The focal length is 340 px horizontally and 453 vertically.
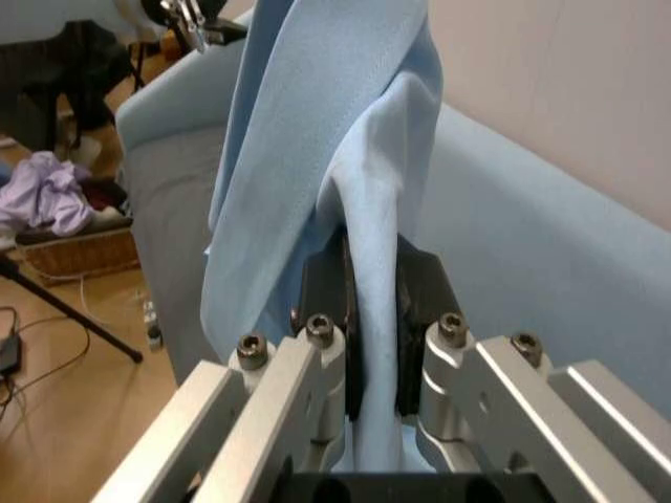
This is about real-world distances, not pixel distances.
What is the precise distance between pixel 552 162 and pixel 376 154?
2.477 ft

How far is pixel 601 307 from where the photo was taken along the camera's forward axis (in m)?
0.57

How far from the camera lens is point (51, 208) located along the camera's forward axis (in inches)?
51.36

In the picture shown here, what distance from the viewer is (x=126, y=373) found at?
1.19 metres

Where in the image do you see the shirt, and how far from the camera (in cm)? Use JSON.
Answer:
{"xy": [366, 189], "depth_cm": 10.3}

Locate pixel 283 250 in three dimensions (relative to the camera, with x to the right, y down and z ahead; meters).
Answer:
(-0.017, 0.000, 0.123)

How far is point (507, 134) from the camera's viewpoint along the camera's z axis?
30.29 inches

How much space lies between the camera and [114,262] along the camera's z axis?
141.1 centimetres

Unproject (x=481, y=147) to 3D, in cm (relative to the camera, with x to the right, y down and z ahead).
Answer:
(32.5, -16.9, 73.7)

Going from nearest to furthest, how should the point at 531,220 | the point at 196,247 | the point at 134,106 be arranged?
the point at 531,220
the point at 196,247
the point at 134,106

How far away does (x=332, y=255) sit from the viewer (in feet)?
0.36

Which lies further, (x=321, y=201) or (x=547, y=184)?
(x=547, y=184)

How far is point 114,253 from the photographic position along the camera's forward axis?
139.4cm

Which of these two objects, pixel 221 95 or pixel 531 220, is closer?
pixel 531 220

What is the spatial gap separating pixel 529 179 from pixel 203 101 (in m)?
1.27

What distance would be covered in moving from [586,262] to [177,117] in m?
1.43

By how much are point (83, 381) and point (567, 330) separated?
1.43m

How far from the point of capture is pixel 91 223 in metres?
1.35
